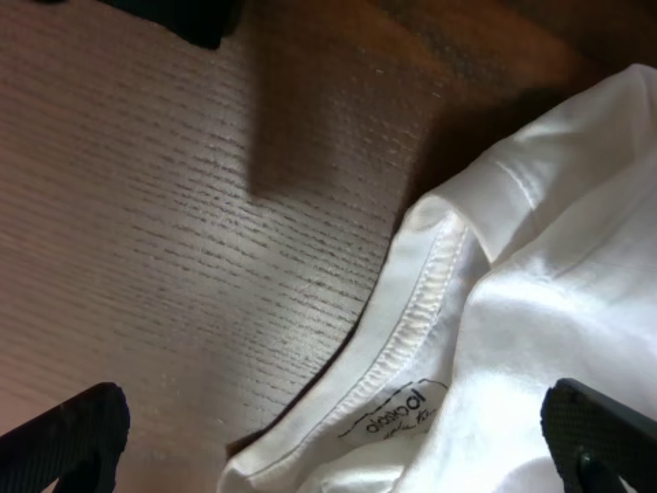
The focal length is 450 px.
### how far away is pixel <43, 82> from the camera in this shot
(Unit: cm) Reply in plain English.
The estimated depth of pixel <43, 82> from the camera is 12.9 cm.

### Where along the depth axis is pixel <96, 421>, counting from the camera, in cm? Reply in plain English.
Pixel <96, 421> has a depth from the camera of 8.4 cm.

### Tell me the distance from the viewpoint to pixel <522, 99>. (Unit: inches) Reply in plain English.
From where the picture was taken, pixel <522, 99> is about 4.7 in away.

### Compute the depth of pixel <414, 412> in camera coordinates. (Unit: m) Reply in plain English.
The camera sees pixel <414, 412> at a depth of 0.171 m.

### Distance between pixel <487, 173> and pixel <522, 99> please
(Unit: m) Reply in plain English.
Measured point to point, pixel <487, 173> and pixel <522, 99> are 0.022 m apart.

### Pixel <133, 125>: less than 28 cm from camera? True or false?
True.

